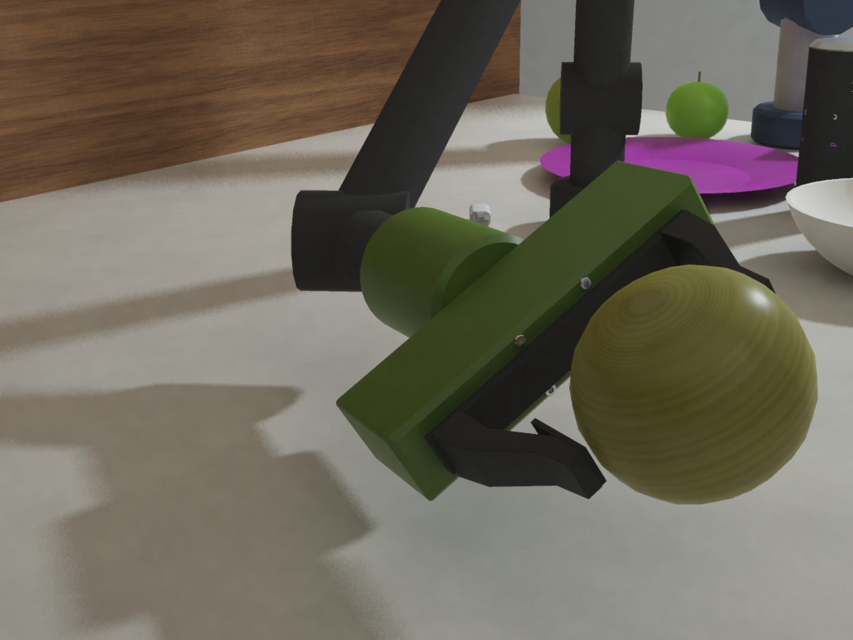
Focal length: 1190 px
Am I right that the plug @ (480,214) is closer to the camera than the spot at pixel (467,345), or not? No
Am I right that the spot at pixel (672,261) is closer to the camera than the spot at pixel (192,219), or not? Yes
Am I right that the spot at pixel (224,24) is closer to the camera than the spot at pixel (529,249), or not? No
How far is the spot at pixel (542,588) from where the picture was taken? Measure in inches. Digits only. 17.2
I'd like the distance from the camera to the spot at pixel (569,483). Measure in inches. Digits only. 15.3
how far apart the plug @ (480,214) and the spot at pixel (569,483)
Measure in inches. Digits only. 20.8
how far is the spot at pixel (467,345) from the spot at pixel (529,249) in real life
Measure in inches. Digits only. 2.2
